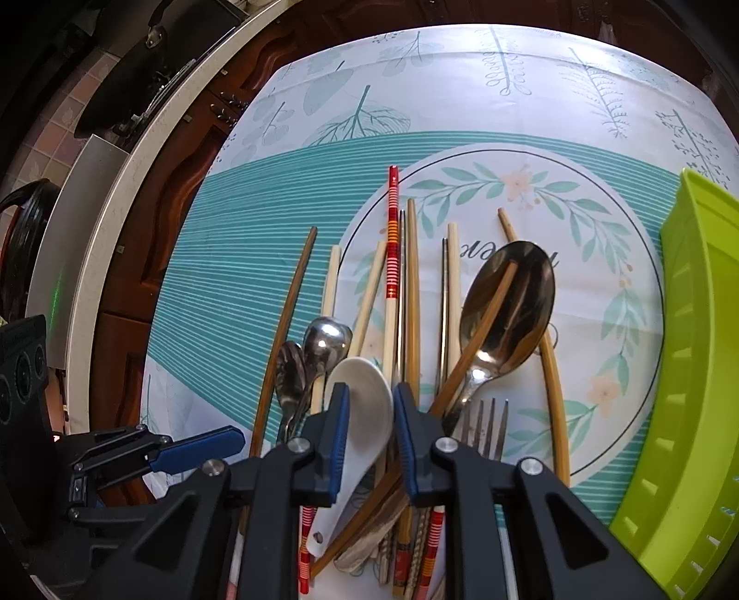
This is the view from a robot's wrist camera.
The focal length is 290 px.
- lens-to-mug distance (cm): Not in view
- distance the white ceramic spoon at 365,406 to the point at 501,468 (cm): 7
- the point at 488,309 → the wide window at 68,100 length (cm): Wide window not found
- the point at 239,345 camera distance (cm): 19
